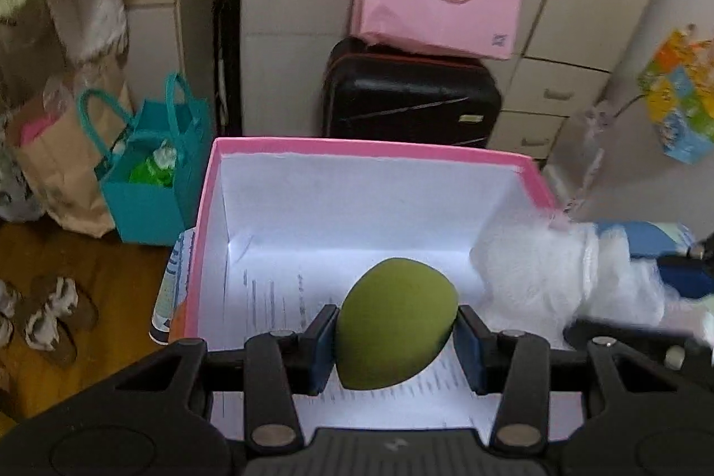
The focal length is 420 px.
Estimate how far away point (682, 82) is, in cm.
74.6
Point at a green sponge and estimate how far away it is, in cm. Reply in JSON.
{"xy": [396, 317], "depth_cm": 12.8}
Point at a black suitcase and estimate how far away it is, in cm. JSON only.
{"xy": [381, 92], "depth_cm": 76.2}
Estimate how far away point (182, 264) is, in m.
0.313
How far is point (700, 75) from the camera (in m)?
0.692
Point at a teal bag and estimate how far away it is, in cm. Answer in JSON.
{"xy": [147, 213], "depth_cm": 73.5}
